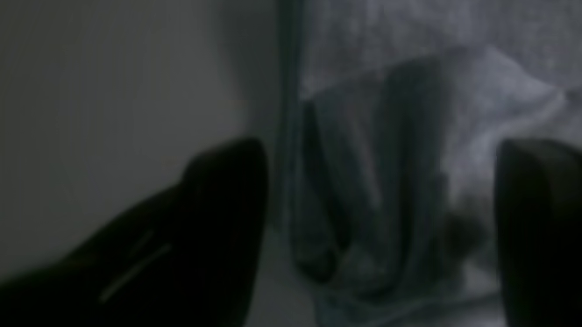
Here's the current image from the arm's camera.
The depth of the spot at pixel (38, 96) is 14.5 cm.
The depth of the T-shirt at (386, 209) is 12.0 cm.
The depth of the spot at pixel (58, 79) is 14.5 cm.
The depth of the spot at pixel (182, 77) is 14.4 cm.
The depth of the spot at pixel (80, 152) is 14.4 cm.
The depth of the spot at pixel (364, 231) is 12.0 cm.
